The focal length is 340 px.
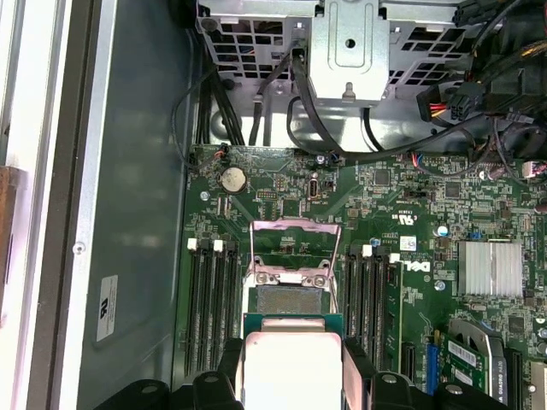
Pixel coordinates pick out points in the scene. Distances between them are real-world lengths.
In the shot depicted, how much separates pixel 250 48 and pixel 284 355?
0.696ft

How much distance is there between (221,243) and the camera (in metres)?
0.261

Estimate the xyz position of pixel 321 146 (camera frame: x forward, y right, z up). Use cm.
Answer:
(29.3, 4.2, 5.4)

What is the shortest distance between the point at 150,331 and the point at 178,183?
0.112m

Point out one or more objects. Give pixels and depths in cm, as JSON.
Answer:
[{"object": "case wall", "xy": [129, 214], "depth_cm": 18.2}, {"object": "cpu cover", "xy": [295, 225], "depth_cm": 26.5}, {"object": "finned heatsink", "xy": [489, 269], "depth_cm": 26.0}, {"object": "metal drive cage", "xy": [350, 43], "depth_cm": 21.0}]

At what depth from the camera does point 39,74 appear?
32.1 centimetres

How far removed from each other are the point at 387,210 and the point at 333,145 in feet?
0.246

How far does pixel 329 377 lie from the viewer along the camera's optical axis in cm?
14.2

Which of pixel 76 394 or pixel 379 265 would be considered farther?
pixel 379 265

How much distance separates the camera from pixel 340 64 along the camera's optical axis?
205 millimetres

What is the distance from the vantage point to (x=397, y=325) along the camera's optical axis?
9.53 inches

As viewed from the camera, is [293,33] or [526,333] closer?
[293,33]

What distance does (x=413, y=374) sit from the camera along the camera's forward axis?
260 millimetres

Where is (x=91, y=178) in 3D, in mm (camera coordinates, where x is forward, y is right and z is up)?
(133, -72, 12)

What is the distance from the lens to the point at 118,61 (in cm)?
14.6

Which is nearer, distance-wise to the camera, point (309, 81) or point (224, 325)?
point (309, 81)

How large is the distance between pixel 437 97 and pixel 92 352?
26.7 centimetres

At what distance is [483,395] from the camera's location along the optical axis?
0.314 ft
